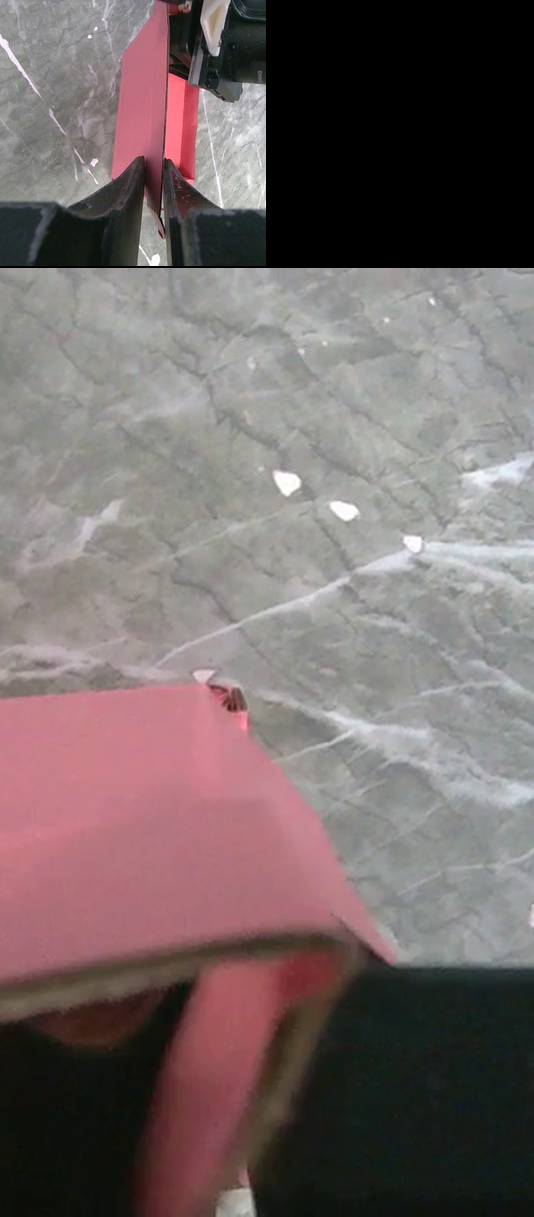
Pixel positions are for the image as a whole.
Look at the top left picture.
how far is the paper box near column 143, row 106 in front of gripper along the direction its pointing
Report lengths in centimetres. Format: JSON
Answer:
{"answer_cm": 3.9}
